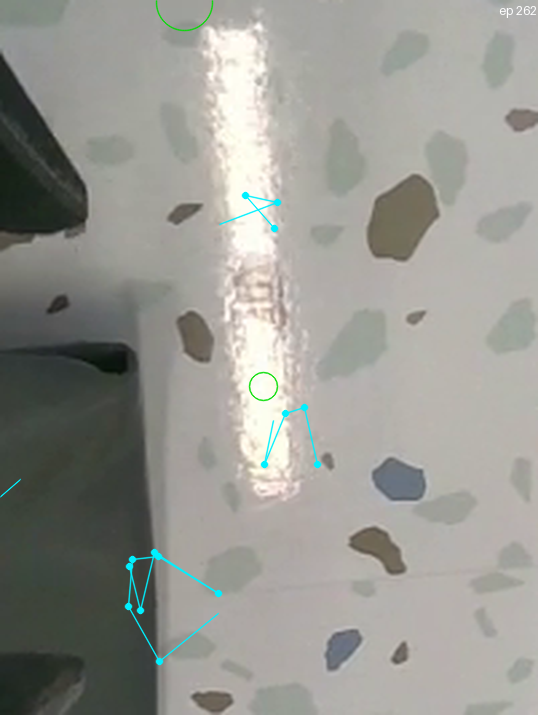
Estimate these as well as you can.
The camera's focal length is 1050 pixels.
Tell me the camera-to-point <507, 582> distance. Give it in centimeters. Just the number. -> 29.8
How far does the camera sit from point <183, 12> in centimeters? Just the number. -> 24.3
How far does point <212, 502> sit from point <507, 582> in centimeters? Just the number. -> 8.9
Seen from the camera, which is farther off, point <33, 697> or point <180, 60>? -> point <180, 60>
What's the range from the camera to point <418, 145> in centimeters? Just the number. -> 25.6
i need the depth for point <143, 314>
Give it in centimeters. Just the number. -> 26.6
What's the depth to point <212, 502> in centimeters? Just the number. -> 28.4
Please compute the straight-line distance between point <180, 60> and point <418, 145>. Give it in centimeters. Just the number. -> 5.9
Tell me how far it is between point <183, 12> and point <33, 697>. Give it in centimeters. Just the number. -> 17.2
